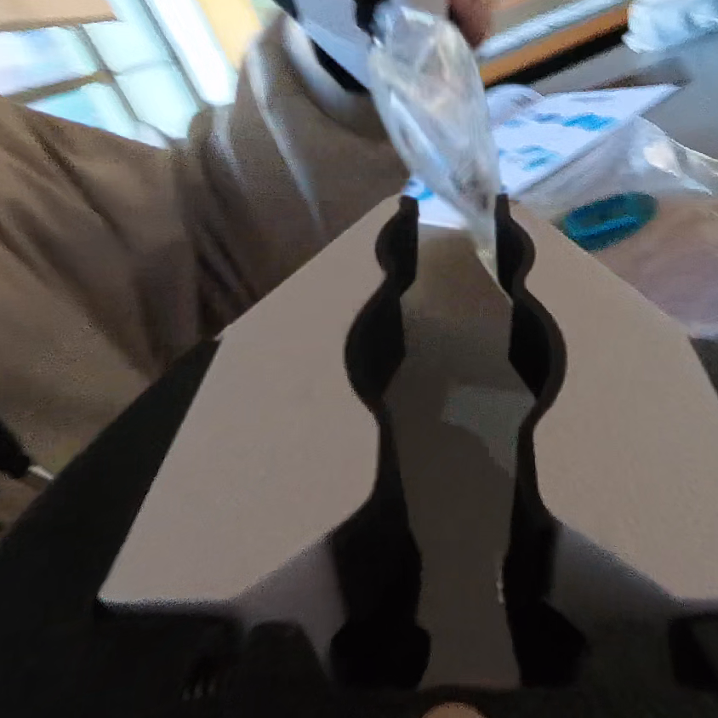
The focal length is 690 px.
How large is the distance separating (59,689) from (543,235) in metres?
0.088

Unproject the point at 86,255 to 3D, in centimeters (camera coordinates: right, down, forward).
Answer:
(-14.7, -6.2, 40.7)

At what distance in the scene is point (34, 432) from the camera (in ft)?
1.109

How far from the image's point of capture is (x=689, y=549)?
0.216ft

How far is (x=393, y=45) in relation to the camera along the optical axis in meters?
0.175

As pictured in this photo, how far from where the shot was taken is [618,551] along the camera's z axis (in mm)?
67

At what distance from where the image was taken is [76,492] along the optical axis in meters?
0.082

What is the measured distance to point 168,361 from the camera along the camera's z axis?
44.5 cm

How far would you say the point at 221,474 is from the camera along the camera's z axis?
8.1cm

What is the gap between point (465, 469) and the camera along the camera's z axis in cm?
31.1

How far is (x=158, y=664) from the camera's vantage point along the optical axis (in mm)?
66

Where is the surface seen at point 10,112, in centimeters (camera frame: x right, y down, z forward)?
(-19.7, -14.7, 42.0)

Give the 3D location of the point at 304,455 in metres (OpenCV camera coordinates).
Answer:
(-0.005, 0.010, 0.081)
